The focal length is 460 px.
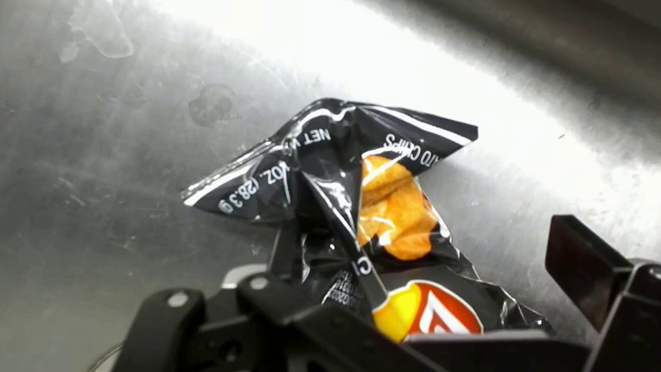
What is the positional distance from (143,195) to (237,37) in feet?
0.30

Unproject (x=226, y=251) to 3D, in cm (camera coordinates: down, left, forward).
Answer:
(3.3, 5.3, 23.3)

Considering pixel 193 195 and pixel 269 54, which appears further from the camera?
pixel 269 54

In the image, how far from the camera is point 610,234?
224mm

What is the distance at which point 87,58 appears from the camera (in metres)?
0.22

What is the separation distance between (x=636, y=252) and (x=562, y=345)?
0.17 meters

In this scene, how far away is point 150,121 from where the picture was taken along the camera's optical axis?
0.23 metres

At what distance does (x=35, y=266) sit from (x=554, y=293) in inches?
10.30

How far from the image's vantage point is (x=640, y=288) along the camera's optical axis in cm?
10.3

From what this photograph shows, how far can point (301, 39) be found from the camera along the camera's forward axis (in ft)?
0.73

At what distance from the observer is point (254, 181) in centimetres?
16.8

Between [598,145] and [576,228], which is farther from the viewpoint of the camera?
[598,145]

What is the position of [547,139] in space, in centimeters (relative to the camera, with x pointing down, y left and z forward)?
(-2.3, -10.7, 22.3)

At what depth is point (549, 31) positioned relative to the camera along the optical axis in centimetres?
20.5

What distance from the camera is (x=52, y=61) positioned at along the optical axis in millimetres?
224

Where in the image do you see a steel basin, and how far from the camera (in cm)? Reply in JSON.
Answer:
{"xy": [27, 226], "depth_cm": 23.1}

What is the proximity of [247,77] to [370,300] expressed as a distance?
128 mm

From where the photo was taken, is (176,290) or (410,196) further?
(410,196)
